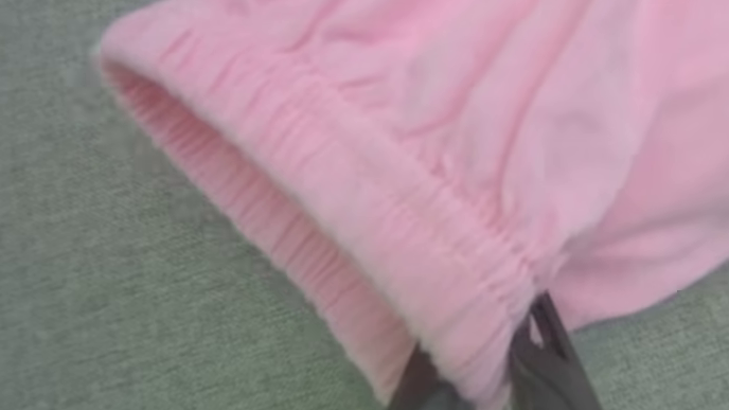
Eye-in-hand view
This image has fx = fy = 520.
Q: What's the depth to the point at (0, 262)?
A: 12.9 cm
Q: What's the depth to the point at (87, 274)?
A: 12.6 cm
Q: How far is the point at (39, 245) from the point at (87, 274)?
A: 1.4 cm
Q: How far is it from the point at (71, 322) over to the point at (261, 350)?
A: 4.1 cm
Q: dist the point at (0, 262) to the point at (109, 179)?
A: 2.9 cm
